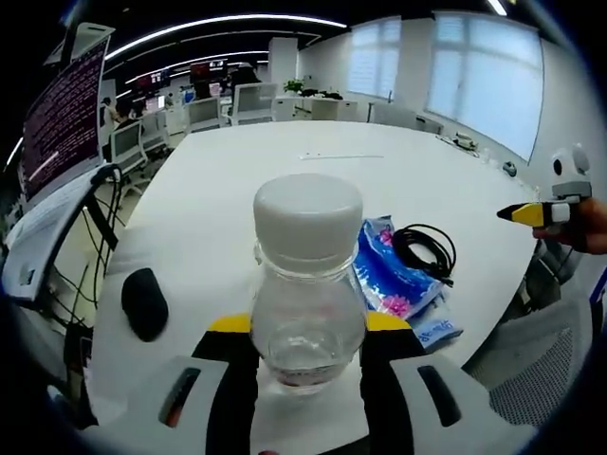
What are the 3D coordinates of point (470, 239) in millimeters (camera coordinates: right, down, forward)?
(334, 28, 316)

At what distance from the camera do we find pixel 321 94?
308.6cm

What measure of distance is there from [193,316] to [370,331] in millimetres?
197

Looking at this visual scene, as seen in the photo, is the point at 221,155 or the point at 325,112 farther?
the point at 325,112

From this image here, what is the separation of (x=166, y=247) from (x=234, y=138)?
0.595 meters

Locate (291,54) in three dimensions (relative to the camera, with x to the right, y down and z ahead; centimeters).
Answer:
(-54.6, -525.7, 447.4)

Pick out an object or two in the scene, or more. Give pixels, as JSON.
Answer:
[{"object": "clear white-capped bottle", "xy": [306, 284]}]

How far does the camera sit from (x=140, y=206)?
0.340 m

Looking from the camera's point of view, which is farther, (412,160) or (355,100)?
(355,100)

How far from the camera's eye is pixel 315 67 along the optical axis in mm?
4479

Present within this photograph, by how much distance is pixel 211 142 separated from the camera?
2.231 feet

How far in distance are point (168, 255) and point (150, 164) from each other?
9.212 ft

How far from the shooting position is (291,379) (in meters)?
0.087

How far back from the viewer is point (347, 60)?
3.337m

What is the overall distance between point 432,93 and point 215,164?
298.6 centimetres

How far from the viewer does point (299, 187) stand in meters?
0.063

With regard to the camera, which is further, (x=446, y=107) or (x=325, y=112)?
(x=325, y=112)

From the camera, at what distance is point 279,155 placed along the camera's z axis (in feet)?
1.831
